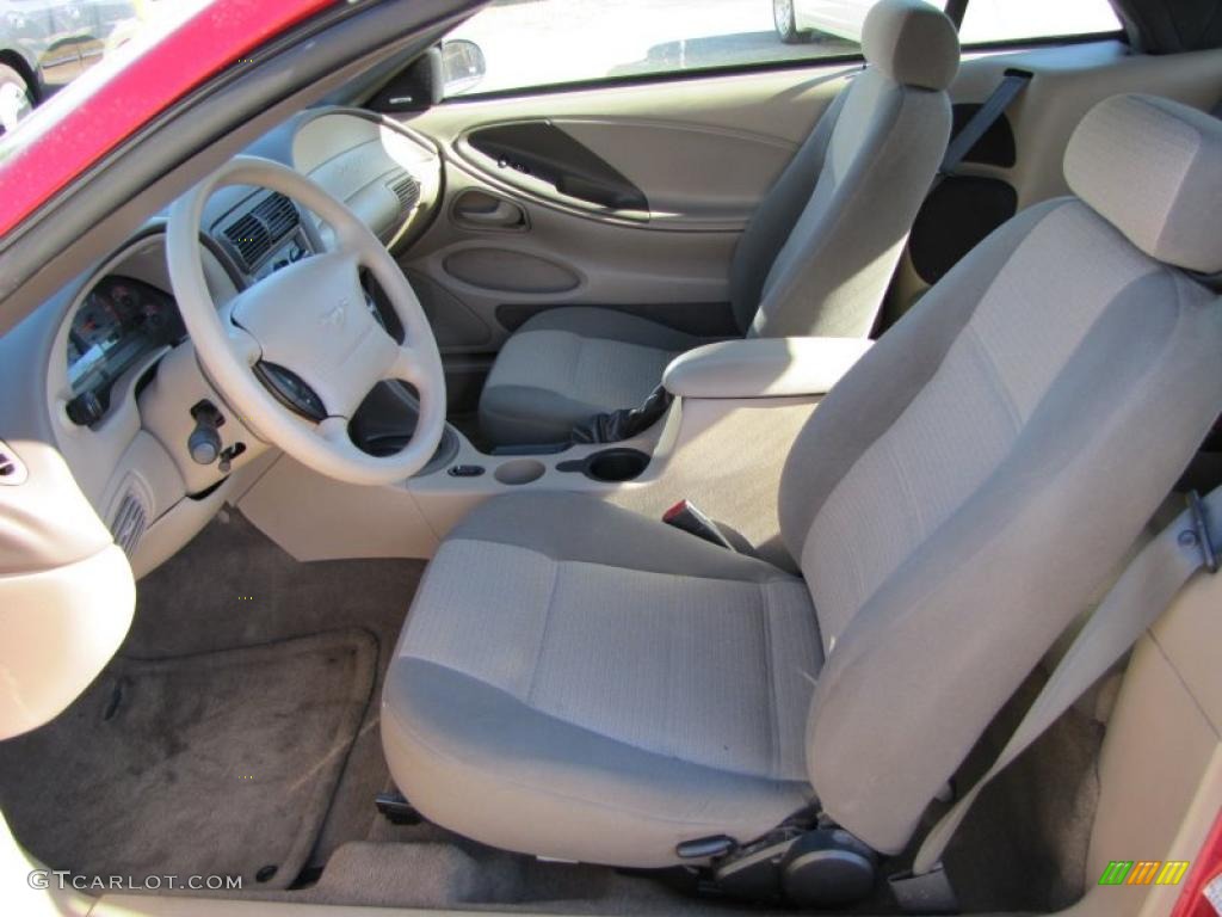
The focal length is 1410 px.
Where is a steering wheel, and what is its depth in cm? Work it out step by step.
Position in the image: (308, 336)
Edges: (201, 184), (411, 474)
Size in the image = √((411 − 201)² + (474 − 184)²) = 358 px
Actual size ≈ 38.2 cm
Depth = focal length × actual size ÷ size in the image = 1410 × 38.2 ÷ 358 = 150.5 cm
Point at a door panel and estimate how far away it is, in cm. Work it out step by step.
Position in the image: (605, 237)
Edges: (407, 269), (855, 71)
Size in the image = √((855 − 407)² + (269 − 71)²) = 490 px
Actual size ≈ 85.3 cm
Depth = focal length × actual size ÷ size in the image = 1410 × 85.3 ÷ 490 = 245.5 cm
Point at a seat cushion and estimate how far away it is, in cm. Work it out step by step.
Position in the image: (599, 684)
Edges: (394, 663), (808, 703)
Size in the image = √((808 − 394)² + (703 − 663)²) = 416 px
Actual size ≈ 43.1 cm
Depth = focal length × actual size ÷ size in the image = 1410 × 43.1 ÷ 416 = 146.1 cm
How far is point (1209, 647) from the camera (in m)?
1.148
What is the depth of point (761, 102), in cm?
235.7
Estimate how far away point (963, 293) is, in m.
1.426
